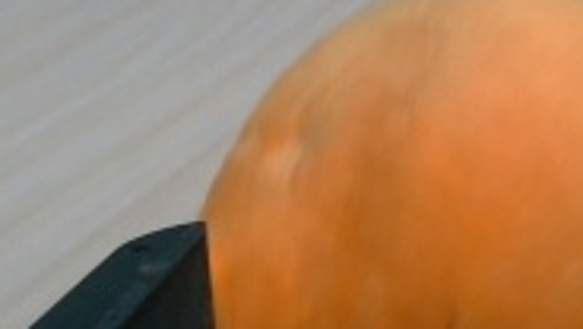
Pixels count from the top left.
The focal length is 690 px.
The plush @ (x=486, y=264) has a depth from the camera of 10 cm.
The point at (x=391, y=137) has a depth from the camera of 12 cm.
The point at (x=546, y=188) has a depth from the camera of 11 cm.
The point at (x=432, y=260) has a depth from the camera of 10 cm.
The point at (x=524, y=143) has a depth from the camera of 11 cm.
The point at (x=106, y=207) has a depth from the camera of 26 cm.
